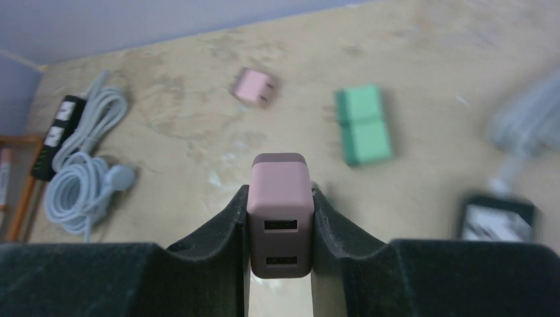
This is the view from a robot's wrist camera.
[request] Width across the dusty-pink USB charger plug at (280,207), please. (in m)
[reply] 0.024 m
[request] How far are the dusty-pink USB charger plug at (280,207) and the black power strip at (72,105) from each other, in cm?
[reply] 56.0 cm
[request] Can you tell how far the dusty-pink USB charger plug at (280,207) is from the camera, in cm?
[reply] 10.4 cm
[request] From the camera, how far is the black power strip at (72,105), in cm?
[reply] 50.3 cm
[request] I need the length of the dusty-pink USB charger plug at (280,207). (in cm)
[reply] 5.5 cm
